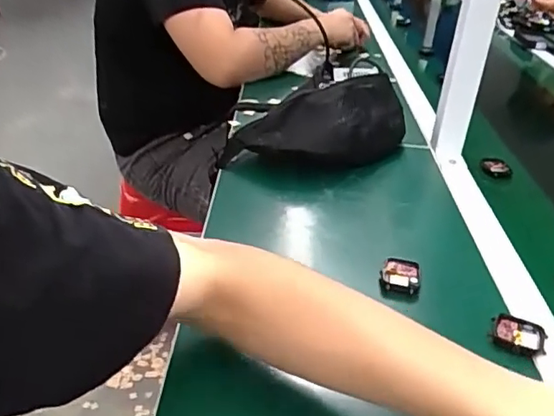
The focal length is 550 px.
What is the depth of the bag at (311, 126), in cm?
75.3
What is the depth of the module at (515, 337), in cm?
47.8
